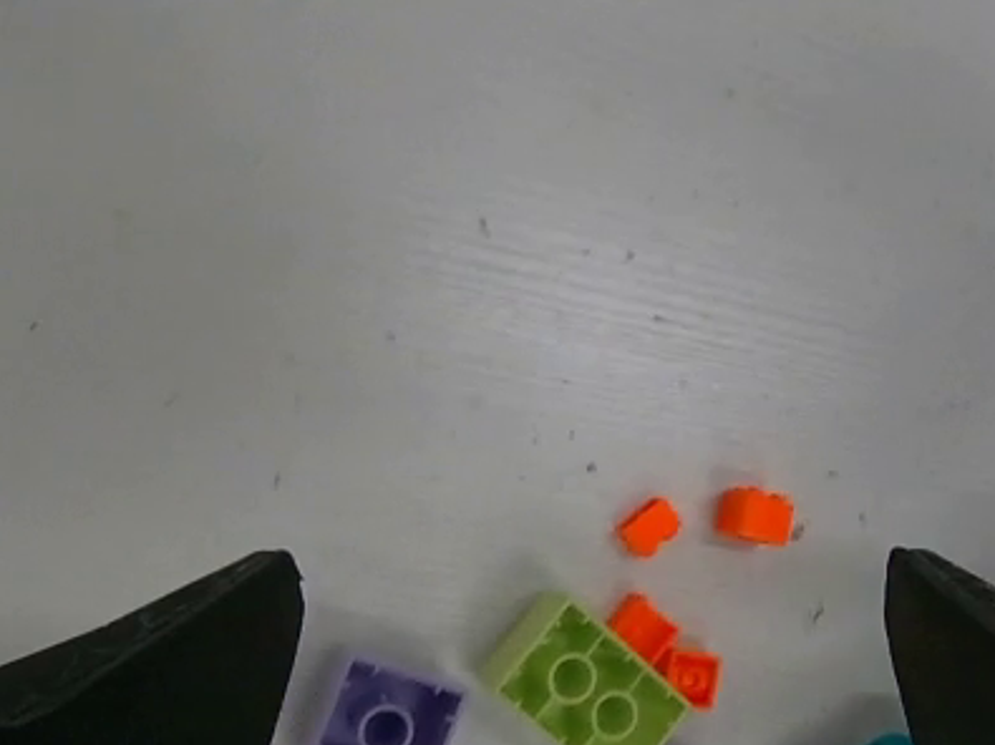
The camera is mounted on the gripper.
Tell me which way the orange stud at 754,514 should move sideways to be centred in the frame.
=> left
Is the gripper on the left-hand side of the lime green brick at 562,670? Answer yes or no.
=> no
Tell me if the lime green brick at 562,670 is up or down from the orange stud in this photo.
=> down
